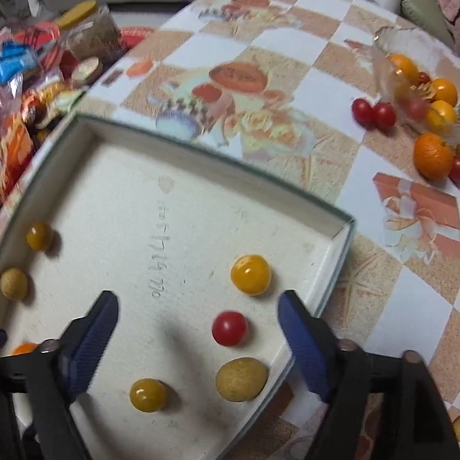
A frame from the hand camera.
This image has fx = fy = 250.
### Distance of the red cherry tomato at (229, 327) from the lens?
12.6 cm.

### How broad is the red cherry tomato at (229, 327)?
2.0 cm.

